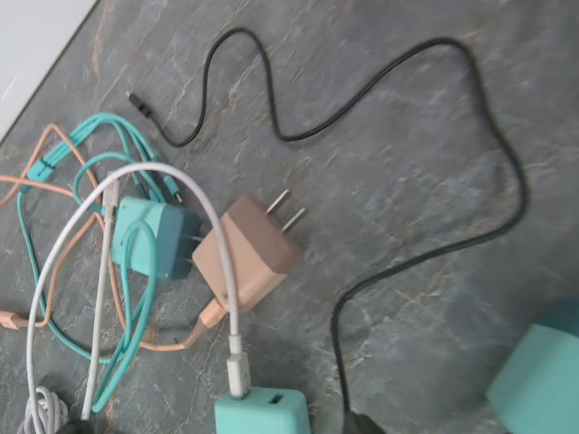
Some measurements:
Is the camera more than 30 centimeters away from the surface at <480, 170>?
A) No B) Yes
A) No
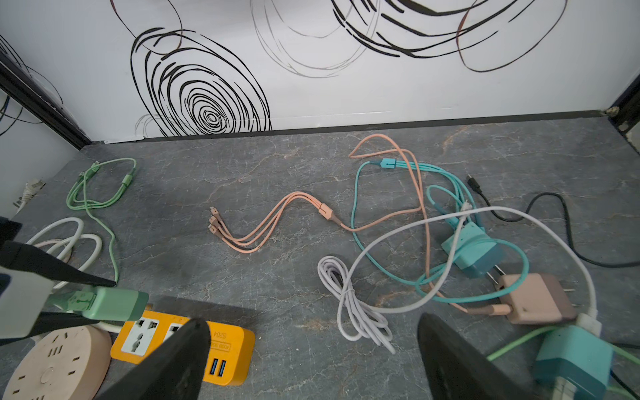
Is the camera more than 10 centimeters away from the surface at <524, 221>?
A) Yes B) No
A) Yes
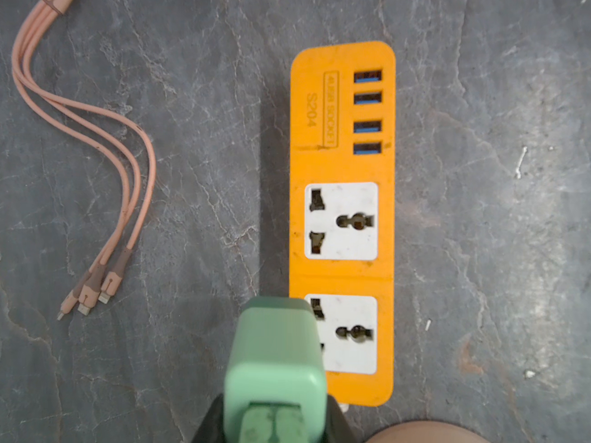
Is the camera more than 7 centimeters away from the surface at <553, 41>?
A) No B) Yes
B) Yes
